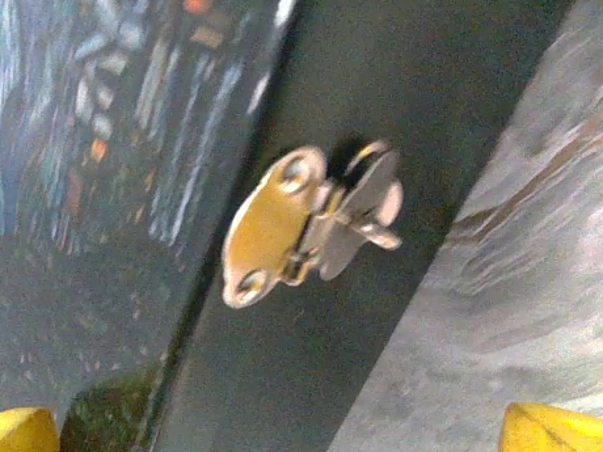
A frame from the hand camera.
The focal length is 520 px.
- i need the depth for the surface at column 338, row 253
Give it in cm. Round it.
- It's 8 cm away.
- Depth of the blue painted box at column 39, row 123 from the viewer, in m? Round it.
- Roughly 0.08 m.
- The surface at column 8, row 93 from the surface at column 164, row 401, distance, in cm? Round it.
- Straight line: 6 cm.
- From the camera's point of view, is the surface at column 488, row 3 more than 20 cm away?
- no
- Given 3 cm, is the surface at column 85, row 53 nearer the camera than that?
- no
